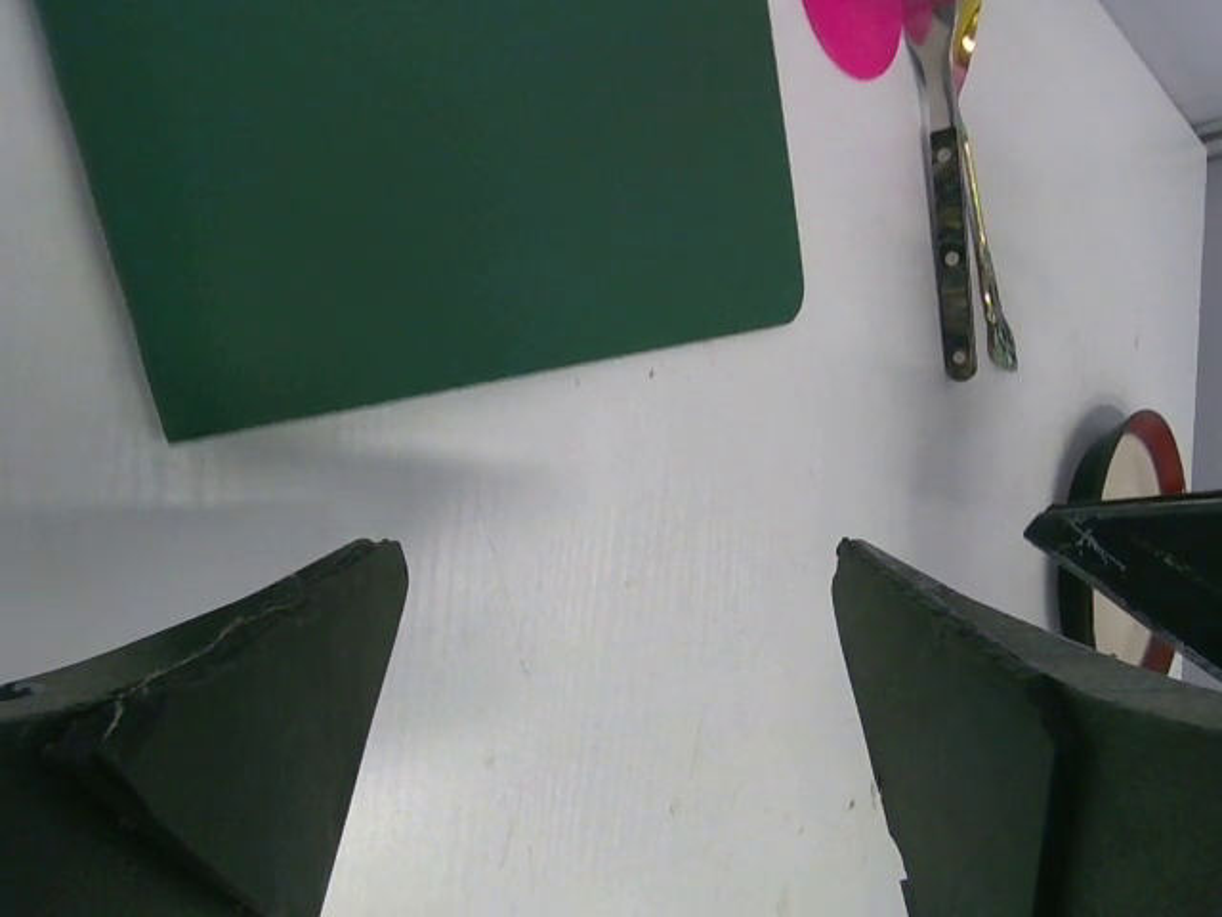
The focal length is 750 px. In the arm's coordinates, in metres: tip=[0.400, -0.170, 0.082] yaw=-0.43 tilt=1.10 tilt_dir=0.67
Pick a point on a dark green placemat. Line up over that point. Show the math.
Dark green placemat: at (367, 201)
Spot straight below the gripper: (457, 541)
Gap right in the picture: about -0.030 m
Gap up in the picture: about 0.081 m
Picture right, in the arm's axes = (cos(yaw), sin(yaw)) = (cos(-0.43), sin(-0.43)) = (0.909, -0.417)
Picture up, in the arm's axes = (-sin(yaw), cos(yaw)) = (0.417, 0.909)
Move = gap right * picture right + gap up * picture up = -0.030 * (0.909, -0.417) + 0.081 * (0.417, 0.909) = (0.007, 0.086) m
Target = tip + move = (0.400, -0.170) + (0.007, 0.086) = (0.407, -0.084) m
Length of the move = sqrt(0.007^2 + 0.086^2) = 0.086 m
Lined up already (within 0.02 m)? 0.086 >= 0.02, so no
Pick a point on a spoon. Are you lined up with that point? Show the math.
Spoon: at (1003, 352)
Spot straight below the gripper: (457, 541)
Gap right in the picture: about 0.314 m
Gap up in the picture: about 0.089 m
Picture right, in the arm's axes = (cos(yaw), sin(yaw)) = (cos(-0.43), sin(-0.43)) = (0.909, -0.417)
Picture up, in the arm's axes = (-sin(yaw), cos(yaw)) = (0.417, 0.909)
Move = gap right * picture right + gap up * picture up = 0.314 * (0.909, -0.417) + 0.089 * (0.417, 0.909) = (0.323, -0.050) m
Target = tip + move = (0.400, -0.170) + (0.323, -0.050) = (0.723, -0.220) m
Length of the move = sqrt(0.323^2 + (-0.050)^2) = 0.327 m
Lined up (within 0.02 m)? 0.327 >= 0.02, so no
